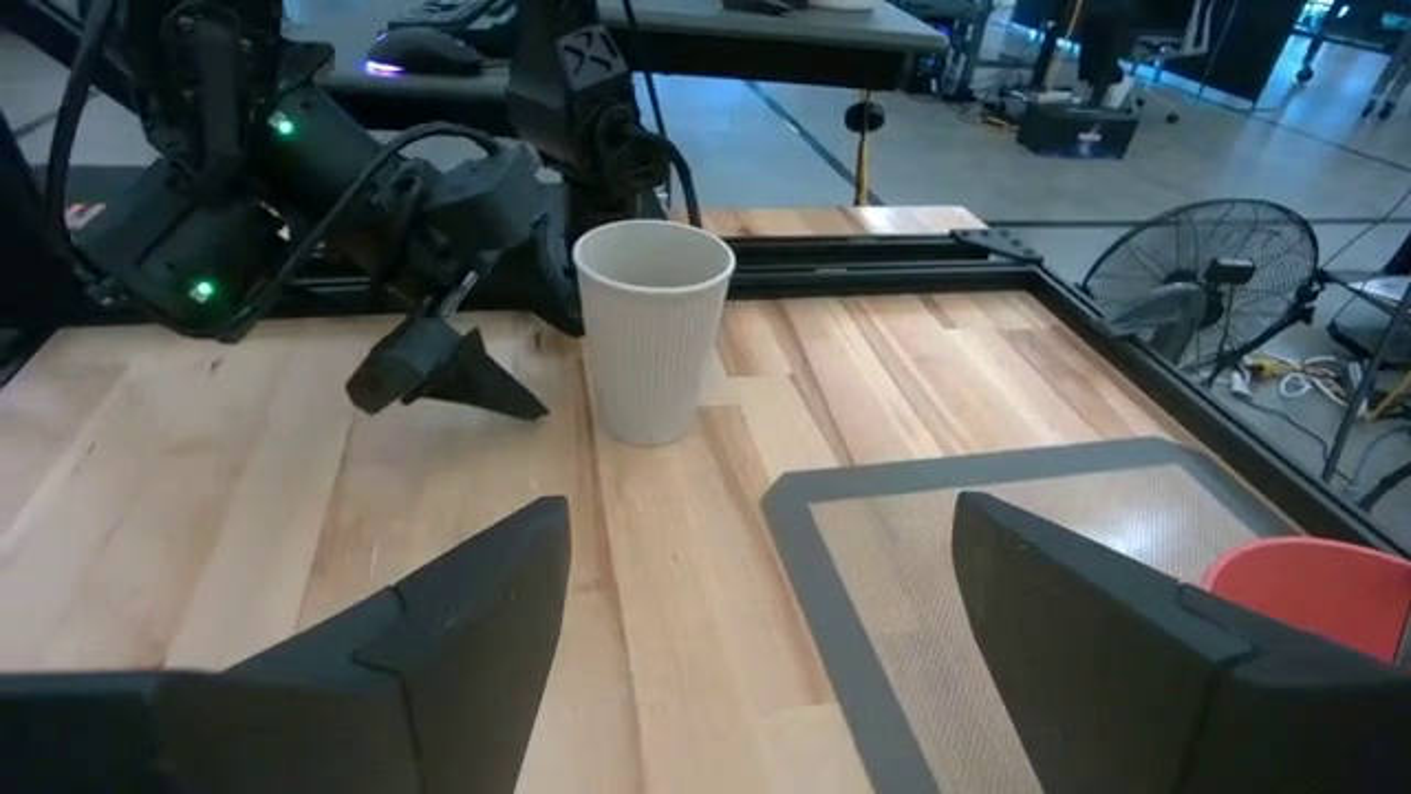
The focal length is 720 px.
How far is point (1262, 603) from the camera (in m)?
0.292
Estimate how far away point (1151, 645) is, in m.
0.067
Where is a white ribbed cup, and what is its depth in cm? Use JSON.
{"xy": [653, 331], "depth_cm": 36.0}
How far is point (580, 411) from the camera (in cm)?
43.6
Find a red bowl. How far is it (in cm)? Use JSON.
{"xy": [1323, 585], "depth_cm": 29.0}
